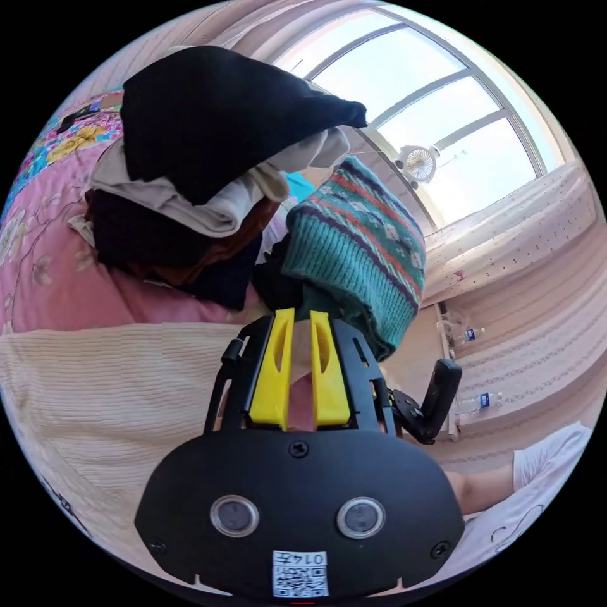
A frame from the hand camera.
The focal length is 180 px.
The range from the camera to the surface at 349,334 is 10.0 cm.
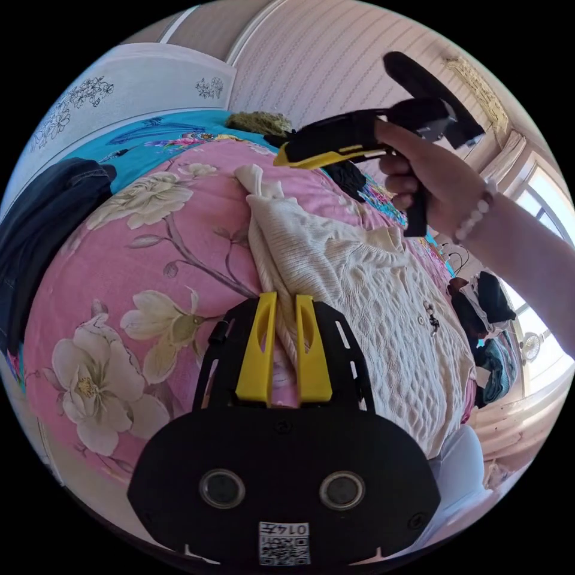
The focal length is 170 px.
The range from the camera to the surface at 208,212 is 22.7 cm.
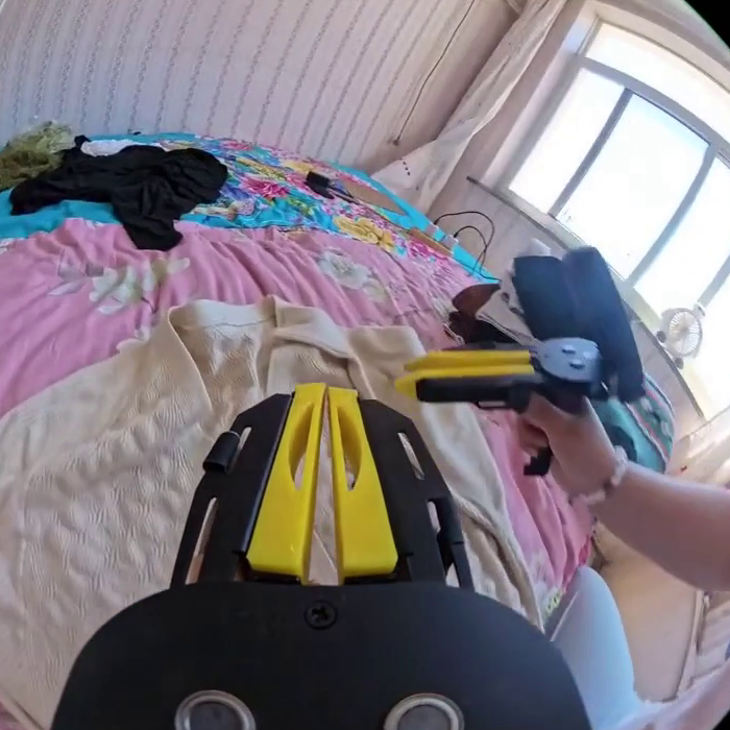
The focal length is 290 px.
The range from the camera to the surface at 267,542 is 6.0 cm.
